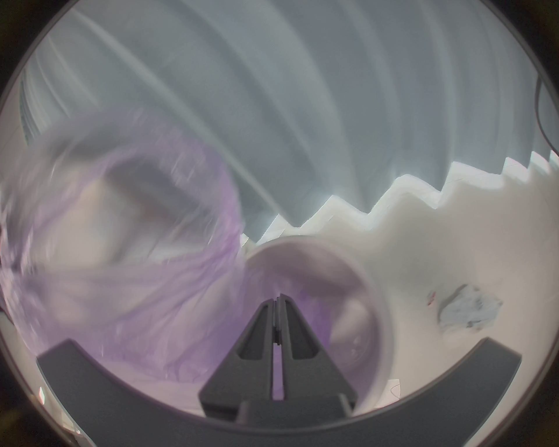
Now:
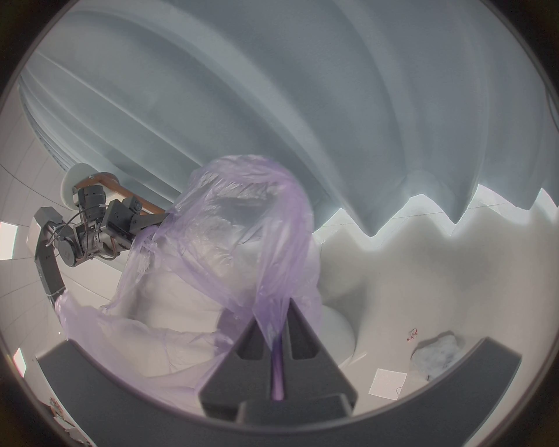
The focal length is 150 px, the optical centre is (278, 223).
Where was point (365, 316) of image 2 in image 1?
[378, 292]
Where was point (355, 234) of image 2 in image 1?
[350, 217]
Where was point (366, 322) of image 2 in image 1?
[381, 299]
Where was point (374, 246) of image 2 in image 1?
[369, 226]
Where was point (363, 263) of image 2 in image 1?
[363, 242]
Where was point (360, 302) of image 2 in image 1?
[369, 280]
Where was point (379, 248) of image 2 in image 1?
[374, 227]
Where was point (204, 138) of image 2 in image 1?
[210, 104]
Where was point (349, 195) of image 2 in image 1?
[351, 162]
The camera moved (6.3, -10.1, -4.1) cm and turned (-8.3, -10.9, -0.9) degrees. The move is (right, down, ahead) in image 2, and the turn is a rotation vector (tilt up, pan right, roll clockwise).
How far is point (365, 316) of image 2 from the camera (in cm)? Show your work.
In image 1: (378, 292)
Lens distortion: too large to triangulate
Estimated depth ≈ 29.0 cm
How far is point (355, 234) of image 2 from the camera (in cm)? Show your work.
In image 1: (350, 217)
Lens distortion: too large to triangulate
Estimated depth ≈ 42.2 cm
